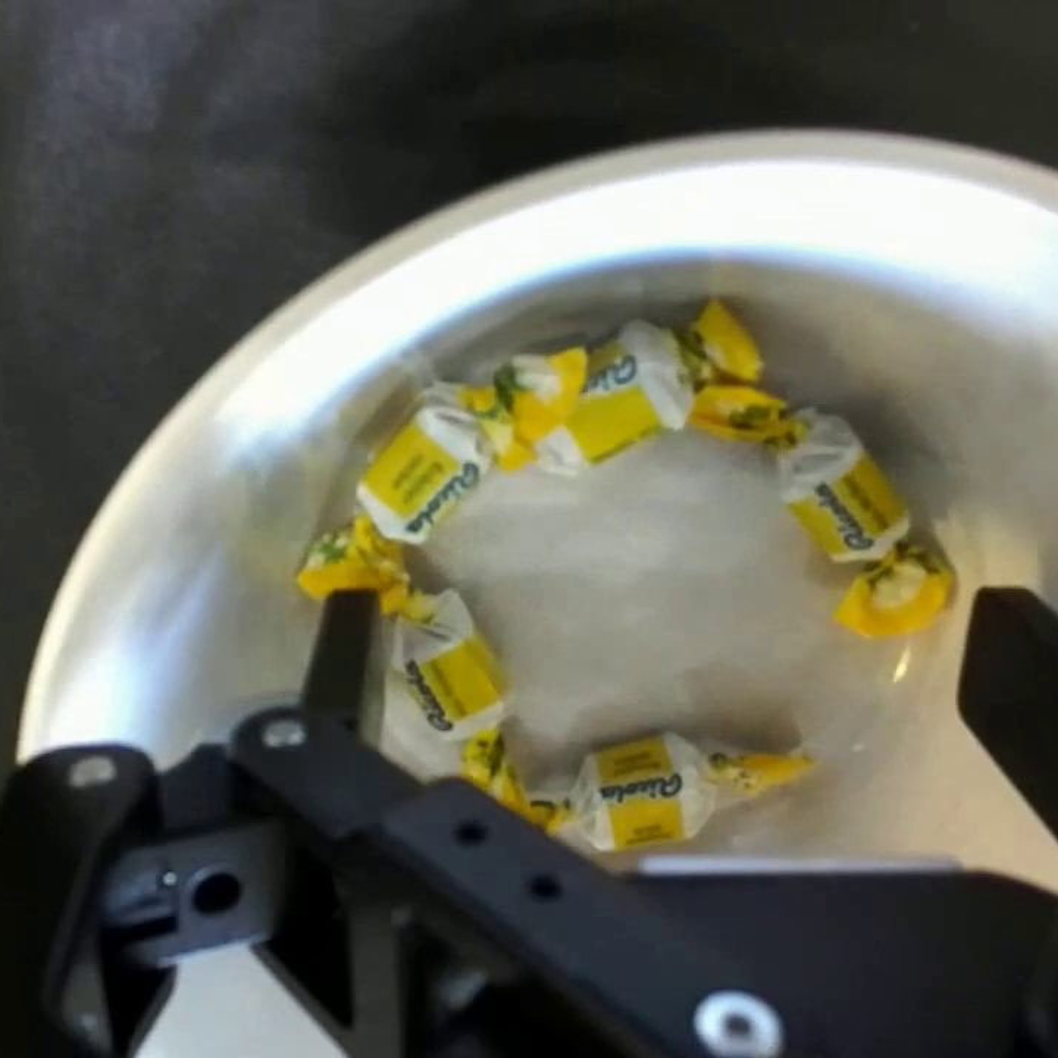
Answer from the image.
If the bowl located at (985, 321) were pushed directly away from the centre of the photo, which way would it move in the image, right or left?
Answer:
right
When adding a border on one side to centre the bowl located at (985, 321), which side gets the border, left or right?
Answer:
right
